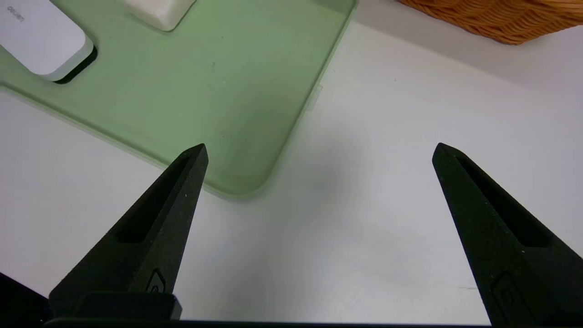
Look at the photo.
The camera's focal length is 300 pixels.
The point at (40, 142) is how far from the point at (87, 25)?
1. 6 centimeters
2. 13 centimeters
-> 2.
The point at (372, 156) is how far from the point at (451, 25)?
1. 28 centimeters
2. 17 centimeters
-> 2.
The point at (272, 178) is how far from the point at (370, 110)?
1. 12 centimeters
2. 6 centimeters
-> 1.
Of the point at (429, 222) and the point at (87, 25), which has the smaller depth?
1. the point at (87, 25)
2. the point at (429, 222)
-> 2.
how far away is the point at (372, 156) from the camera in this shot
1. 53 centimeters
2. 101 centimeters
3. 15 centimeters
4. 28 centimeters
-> 4.
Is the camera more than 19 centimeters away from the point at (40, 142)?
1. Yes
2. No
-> 1.
